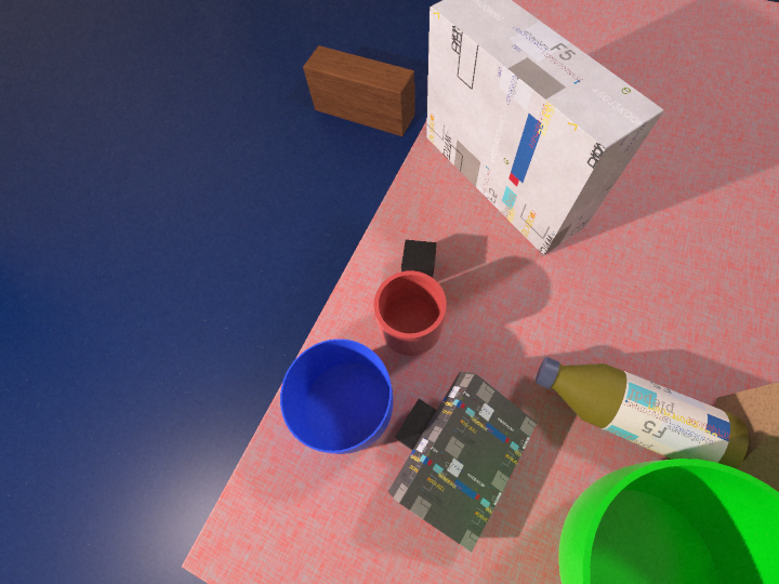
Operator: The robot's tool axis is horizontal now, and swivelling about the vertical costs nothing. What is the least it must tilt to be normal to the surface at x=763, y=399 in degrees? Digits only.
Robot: 0
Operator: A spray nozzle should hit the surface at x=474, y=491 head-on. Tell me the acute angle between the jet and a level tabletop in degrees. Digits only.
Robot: 62
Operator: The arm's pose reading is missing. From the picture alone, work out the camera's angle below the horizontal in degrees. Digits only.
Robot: 66
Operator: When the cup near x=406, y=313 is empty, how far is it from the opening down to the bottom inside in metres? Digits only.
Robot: 0.06
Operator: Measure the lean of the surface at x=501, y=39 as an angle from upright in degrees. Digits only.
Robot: 90
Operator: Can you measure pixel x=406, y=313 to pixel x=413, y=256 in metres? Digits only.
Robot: 0.07
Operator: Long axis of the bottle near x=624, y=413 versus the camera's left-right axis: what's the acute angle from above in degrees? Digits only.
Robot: 25
